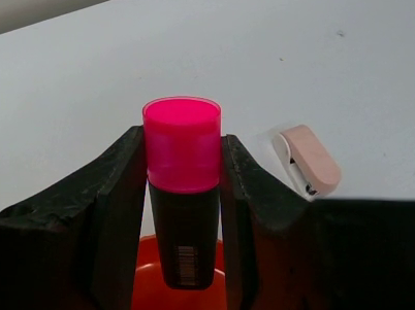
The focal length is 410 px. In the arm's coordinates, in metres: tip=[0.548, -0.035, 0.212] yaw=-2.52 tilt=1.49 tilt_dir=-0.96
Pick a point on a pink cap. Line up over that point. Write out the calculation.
Pink cap: at (181, 143)
Going straight down, the gripper lands at: (182, 142)
Gap right in the picture ≈ -0.001 m
Gap up in the picture ≈ -0.008 m
Picture right, in the arm's axes = (cos(yaw), sin(yaw)) = (cos(-2.52), sin(-2.52)) = (-0.813, -0.582)
Picture up, in the arm's axes = (-sin(yaw), cos(yaw)) = (0.582, -0.813)
Move = gap right × picture right + gap up × picture up = -0.001 × (-0.813, -0.582) + (-0.008) × (0.582, -0.813) = (-0.004, 0.007) m
Goal = tip + move = (0.548, -0.035) + (-0.004, 0.007) = (0.544, -0.028) m
Distance to move = √((-0.004)² + 0.007²) = 0.008 m
Lined up to begin with (within 0.02 m)? 0.008 < 0.02, so yes
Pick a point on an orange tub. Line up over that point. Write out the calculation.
Orange tub: at (146, 257)
Going straight down, the gripper lands at: (182, 142)
Gap right in the picture ≈ -0.014 m
Gap up in the picture ≈ -0.022 m
Picture right, in the arm's axes = (cos(yaw), sin(yaw)) = (cos(-2.52), sin(-2.52)) = (-0.813, -0.582)
Picture up, in the arm's axes = (-sin(yaw), cos(yaw)) = (0.582, -0.813)
Move = gap right × picture right + gap up × picture up = -0.014 × (-0.813, -0.582) + (-0.022) × (0.582, -0.813) = (-0.001, 0.026) m
Goal = tip + move = (0.548, -0.035) + (-0.001, 0.026) = (0.547, -0.009) m
Distance to move = √((-0.001)² + 0.026²) = 0.026 m
Lined up to begin with (within 0.02 m)? 0.026 ≥ 0.02, so no
